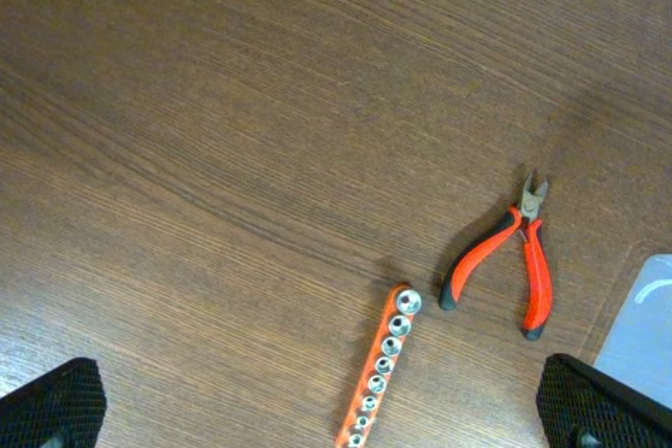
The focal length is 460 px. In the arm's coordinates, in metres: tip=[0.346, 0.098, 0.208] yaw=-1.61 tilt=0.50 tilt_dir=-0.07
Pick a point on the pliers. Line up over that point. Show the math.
Pliers: at (519, 219)
Spot straight below the gripper: (317, 283)
Gap right in the picture ≈ 0.135 m
Gap up in the picture ≈ 0.044 m
Picture right, in the arm's axes = (cos(yaw), sin(yaw)) = (cos(-1.61), sin(-1.61)) = (-0.039, -0.999)
Picture up, in the arm's axes = (-sin(yaw), cos(yaw)) = (0.999, -0.039)
Move = gap right · picture right + gap up · picture up = 0.135 · (-0.039, -0.999) + 0.044 · (0.999, -0.039) = (0.039, -0.137) m
Target = tip + move = (0.346, 0.098) + (0.039, -0.137) = (0.385, -0.039) m
Distance to move = √(0.039² + (-0.137)²) = 0.142 m
Lined up before the move (within 0.02 m)? 0.142 ≥ 0.02, so no
